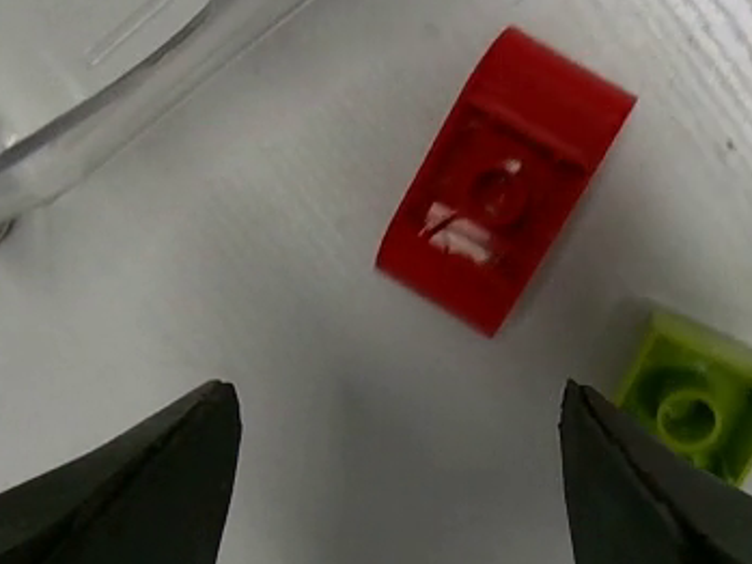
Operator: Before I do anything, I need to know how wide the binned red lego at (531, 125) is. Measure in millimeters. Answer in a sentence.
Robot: To fit around the binned red lego at (531, 125), the fingers should spread 31 millimeters.
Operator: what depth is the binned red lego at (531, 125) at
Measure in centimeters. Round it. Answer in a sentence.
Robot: The range from the camera to the binned red lego at (531, 125) is 17 centimeters.
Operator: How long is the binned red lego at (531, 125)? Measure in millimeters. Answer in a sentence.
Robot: The real-world length of the binned red lego at (531, 125) comes to approximately 59 millimeters.
